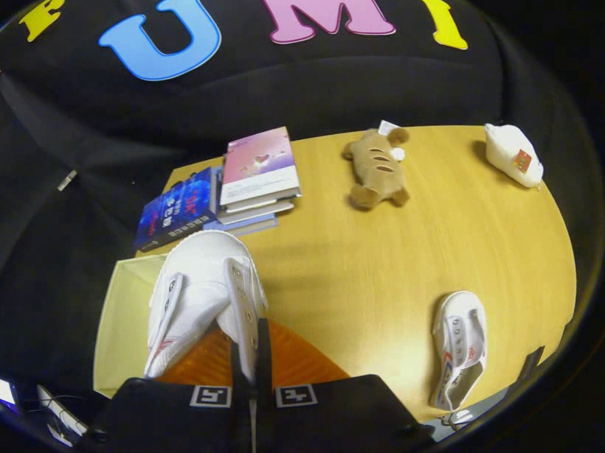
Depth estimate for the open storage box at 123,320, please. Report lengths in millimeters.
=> 290 millimeters, roughly.
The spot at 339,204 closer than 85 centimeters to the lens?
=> Yes
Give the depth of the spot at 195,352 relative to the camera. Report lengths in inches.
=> I'd estimate 3.7 inches.
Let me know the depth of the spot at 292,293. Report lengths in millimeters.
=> The spot at 292,293 sits about 414 millimeters away.
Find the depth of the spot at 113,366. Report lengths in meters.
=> About 0.234 meters.
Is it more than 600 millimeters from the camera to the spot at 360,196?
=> No
